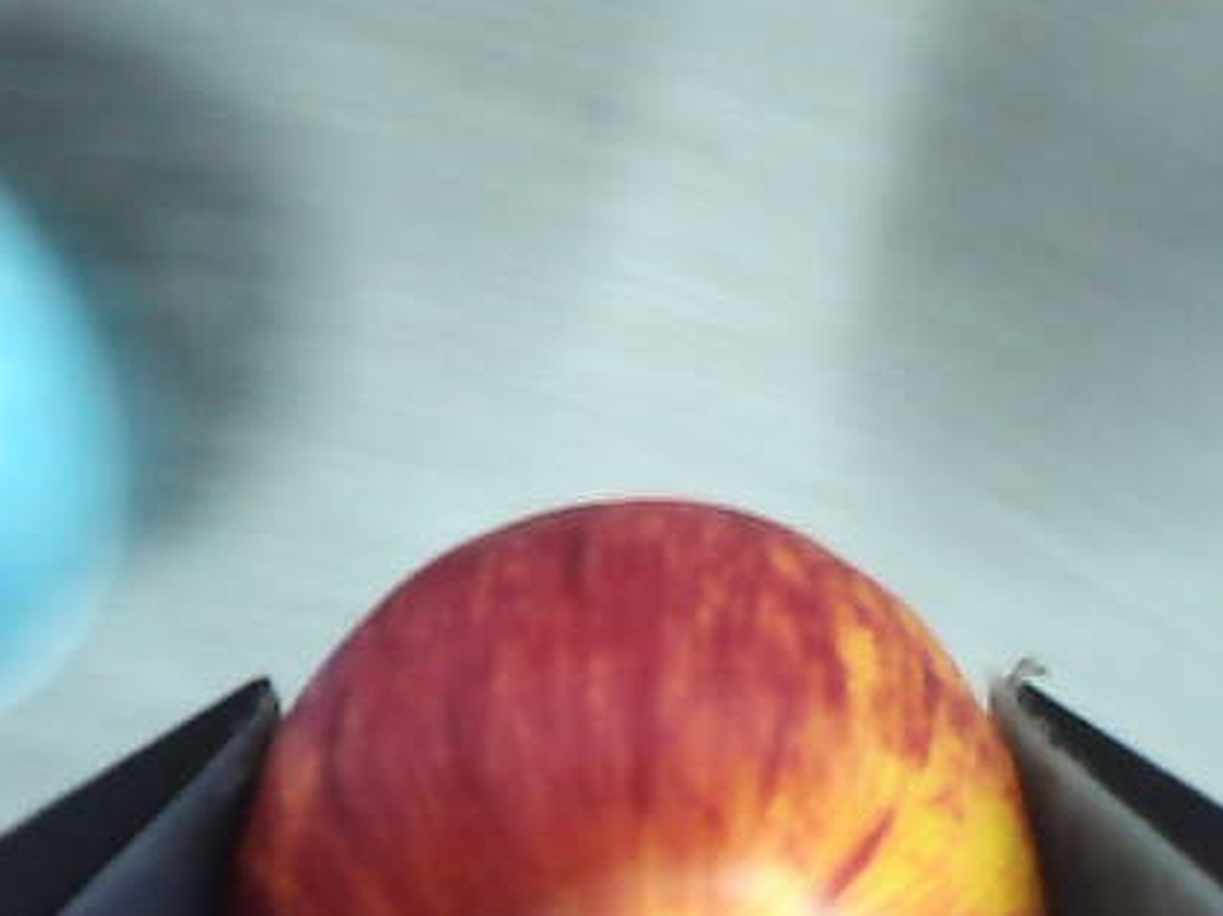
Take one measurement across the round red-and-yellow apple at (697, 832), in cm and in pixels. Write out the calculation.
Physical span ≈ 6.2 cm
Opposite edges: (246, 832), (1025, 832)
Span in the image = 1025 - 246 = 779 px
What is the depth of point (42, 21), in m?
0.272
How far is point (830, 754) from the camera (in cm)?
9.7
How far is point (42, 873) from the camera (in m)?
0.089
